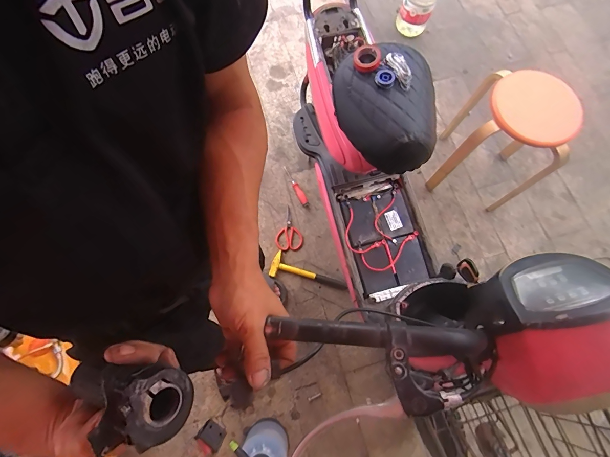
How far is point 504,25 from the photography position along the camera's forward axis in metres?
1.797

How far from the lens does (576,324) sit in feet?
1.029

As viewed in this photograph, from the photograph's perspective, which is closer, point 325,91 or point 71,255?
point 71,255

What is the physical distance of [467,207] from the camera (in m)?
1.409

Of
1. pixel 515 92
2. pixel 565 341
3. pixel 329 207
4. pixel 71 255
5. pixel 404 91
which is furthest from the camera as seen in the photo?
pixel 515 92

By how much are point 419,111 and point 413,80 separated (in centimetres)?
7.7

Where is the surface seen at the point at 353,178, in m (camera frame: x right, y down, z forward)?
(0.156, -0.163, 1.025)

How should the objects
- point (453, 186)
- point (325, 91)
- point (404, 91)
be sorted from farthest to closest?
point (453, 186) → point (325, 91) → point (404, 91)

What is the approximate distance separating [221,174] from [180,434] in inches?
45.85

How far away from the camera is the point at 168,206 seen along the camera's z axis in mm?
291

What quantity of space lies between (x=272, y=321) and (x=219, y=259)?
0.281 ft

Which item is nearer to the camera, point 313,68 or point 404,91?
point 404,91

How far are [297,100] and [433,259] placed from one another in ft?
3.069

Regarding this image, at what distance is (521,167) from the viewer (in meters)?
1.536

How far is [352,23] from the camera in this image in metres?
0.905

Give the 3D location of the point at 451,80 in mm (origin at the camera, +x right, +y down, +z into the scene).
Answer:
(726, -736, 1577)

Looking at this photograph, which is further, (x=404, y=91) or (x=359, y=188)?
(x=359, y=188)

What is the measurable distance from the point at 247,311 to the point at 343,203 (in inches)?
30.18

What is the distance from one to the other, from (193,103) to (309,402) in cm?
114.4

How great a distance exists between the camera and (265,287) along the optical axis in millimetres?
330

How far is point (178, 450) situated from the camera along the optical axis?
1.103 meters

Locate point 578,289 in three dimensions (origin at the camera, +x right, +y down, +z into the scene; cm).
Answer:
(30.4, 6.8, 35.3)

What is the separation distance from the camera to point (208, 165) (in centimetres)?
34.2
